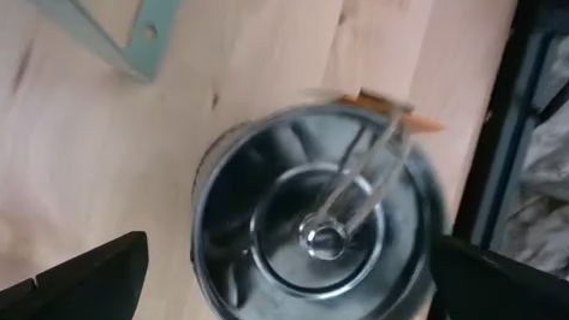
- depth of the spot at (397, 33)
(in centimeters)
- 21.1 cm
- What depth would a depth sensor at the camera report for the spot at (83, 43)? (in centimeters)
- 17.4 cm
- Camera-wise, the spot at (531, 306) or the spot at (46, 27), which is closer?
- the spot at (531, 306)
